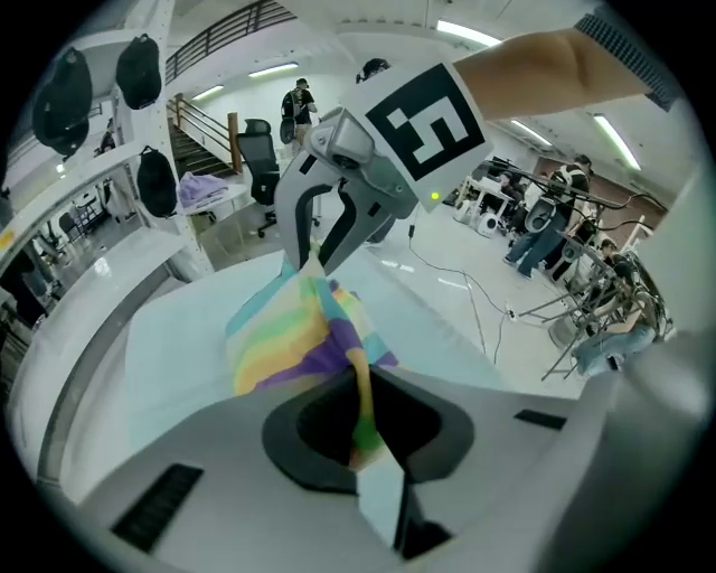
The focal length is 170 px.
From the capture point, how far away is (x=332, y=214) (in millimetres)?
2110

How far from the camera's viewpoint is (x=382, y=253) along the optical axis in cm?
161.5

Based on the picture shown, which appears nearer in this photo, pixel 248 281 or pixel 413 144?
pixel 413 144

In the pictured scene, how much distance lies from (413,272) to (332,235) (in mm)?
1411

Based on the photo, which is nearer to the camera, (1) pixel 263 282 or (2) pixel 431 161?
(2) pixel 431 161

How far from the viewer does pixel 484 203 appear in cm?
277.1

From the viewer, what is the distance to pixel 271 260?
15.35 inches

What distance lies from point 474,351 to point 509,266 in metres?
2.515

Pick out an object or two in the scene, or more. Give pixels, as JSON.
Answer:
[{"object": "cloth", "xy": [297, 335]}]

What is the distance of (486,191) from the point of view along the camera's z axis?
7.730ft

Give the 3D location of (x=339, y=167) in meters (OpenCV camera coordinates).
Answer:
(-0.014, -0.084, 0.104)

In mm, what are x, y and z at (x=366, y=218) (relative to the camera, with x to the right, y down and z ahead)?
(6, -58, 141)

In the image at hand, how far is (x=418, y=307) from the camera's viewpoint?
0.344 metres

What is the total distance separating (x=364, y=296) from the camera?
34.9cm

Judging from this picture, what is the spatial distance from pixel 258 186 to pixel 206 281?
56.00 inches

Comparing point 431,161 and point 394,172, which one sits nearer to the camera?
point 431,161

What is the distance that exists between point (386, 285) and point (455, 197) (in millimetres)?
4122

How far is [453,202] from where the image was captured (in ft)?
10.909
